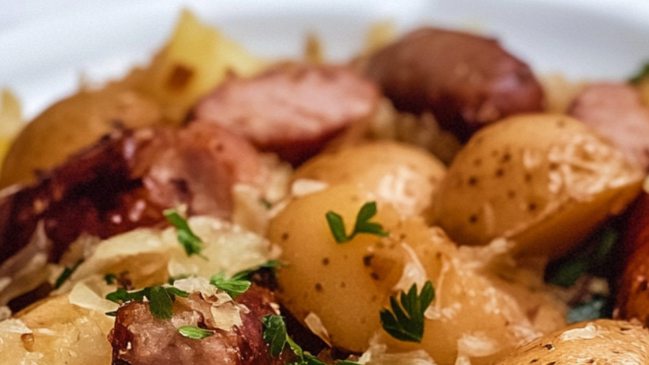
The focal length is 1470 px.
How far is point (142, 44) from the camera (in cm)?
43.0
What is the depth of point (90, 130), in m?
0.331
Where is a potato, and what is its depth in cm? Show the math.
Position in the image: (392, 269)
Endpoints: (268, 234), (560, 326)
Size in pixels = √((560 - 268)² + (326 - 234)²) = 306 px
Real size ≈ 5.5 cm
Depth = focal length × real size / size in pixels = 1470 × 5.5 / 306 = 26.4 cm
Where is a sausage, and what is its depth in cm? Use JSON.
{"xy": [114, 192], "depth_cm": 28.1}
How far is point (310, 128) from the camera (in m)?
0.325
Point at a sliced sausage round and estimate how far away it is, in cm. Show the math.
Position in the image: (454, 78)
Endpoints: (366, 62), (543, 97)
Size in pixels = √((543 - 366)² + (97 - 62)²) = 180 px
Real size ≈ 4.1 cm
Depth = focal length × real size / size in pixels = 1470 × 4.1 / 180 = 33.5 cm
